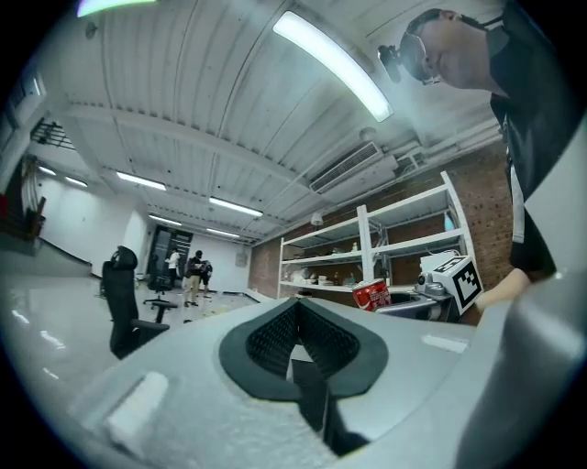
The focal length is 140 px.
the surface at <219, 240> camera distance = 19.1 feet.
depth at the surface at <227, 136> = 5.4 feet.
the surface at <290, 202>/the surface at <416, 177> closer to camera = The surface at <416, 177>.
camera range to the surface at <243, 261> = 20.4 feet.
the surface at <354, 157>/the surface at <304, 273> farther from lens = The surface at <304, 273>.
